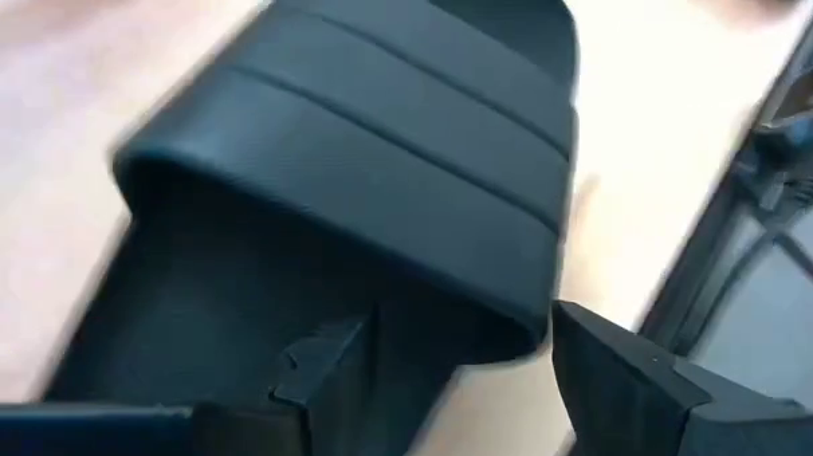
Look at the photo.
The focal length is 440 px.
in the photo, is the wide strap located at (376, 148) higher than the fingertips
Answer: Yes.
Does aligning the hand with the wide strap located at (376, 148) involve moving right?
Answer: No.
